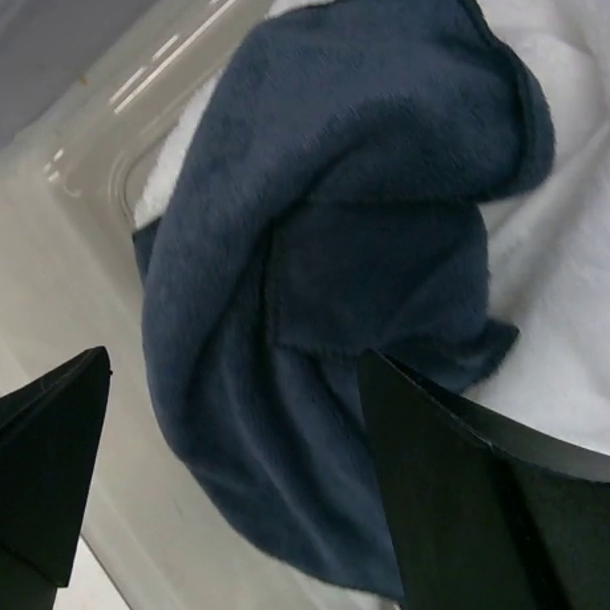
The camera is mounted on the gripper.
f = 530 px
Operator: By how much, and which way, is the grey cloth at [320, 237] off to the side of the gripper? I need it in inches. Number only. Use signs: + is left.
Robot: -1.3
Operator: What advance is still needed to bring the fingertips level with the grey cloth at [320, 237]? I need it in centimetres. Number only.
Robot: 6.5
